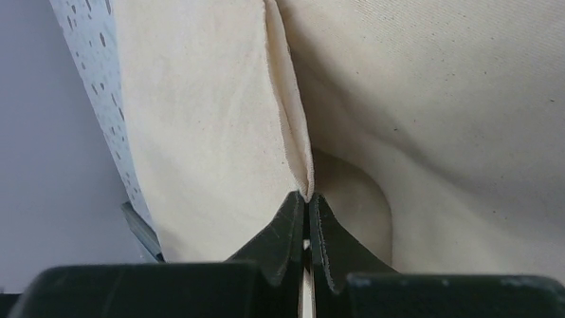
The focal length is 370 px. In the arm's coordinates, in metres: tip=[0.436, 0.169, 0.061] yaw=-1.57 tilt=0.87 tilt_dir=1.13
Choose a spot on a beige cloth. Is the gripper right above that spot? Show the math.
Beige cloth: pixel (447, 43)
Where the gripper would land: (379, 158)
Offset right in the image ≈ 0.024 m
Offset up in the image ≈ 0.058 m
Image right, in the arm's axes = (cos(yaw), sin(yaw)) = (cos(-1.57), sin(-1.57)) = (0.001, -1.000)
Image up, in the arm's axes = (-sin(yaw), cos(yaw)) = (1.000, 0.001)
Move = offset right × image right + offset up × image up = 0.024 × (0.001, -1.000) + 0.058 × (1.000, 0.001) = (0.058, -0.024) m
Goal = tip + move = (0.436, 0.169) + (0.058, -0.024) = (0.494, 0.145) m
Distance to move = √(0.058² + (-0.024)²) = 0.063 m
Lined up (within 0.02 m)? 0.063 ≥ 0.02, so no
